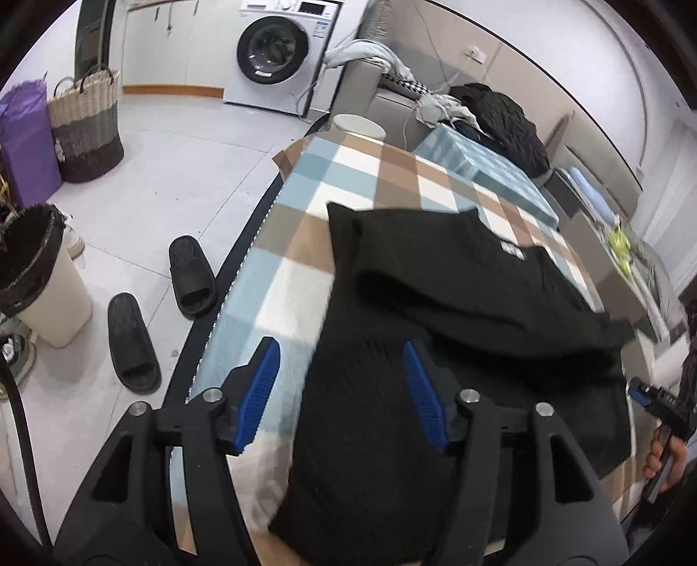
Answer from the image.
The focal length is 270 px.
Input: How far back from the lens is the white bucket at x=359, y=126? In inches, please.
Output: 54
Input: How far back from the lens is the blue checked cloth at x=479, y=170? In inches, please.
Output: 38
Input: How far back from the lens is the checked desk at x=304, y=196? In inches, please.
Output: 12
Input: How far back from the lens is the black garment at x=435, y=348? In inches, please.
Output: 8
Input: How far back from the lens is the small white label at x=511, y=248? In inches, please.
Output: 16
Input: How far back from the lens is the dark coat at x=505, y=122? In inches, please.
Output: 52
